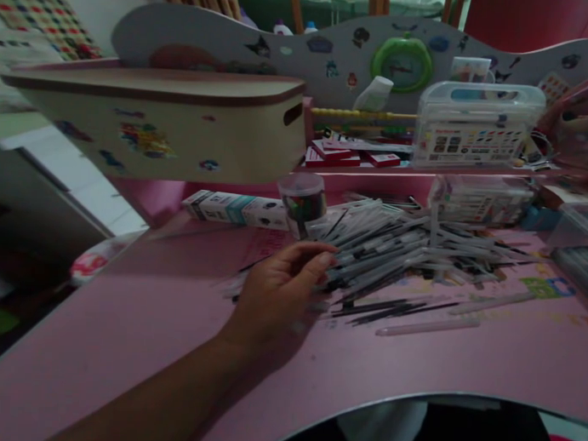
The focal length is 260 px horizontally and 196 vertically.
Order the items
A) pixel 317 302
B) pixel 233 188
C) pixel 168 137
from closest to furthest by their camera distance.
pixel 168 137, pixel 317 302, pixel 233 188

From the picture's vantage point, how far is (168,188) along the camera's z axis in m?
0.562

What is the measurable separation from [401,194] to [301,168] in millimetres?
253

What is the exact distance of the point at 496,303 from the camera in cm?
30.9

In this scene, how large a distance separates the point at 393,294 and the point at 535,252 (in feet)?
0.865

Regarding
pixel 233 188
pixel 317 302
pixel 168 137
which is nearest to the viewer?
pixel 168 137

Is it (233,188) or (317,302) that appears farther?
(233,188)

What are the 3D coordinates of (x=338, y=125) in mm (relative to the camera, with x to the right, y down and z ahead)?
(64, -201, 407)

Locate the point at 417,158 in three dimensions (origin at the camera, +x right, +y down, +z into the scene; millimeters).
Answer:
(167, -114, 333)

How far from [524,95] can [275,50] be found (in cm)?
35.4

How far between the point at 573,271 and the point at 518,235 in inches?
4.14

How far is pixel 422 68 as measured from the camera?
31.2cm

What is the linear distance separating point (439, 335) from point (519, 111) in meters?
0.383

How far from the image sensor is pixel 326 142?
1.270 ft

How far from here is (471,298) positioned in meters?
0.322

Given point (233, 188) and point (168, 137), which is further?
point (233, 188)

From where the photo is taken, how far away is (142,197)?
1.710 feet

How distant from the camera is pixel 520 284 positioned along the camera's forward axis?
0.320 metres

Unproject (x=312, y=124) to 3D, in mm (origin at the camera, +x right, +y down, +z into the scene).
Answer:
(24, -198, 409)

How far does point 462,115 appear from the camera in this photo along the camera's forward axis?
0.269 metres

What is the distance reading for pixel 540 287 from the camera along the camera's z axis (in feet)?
1.012

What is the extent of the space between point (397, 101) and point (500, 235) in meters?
0.361
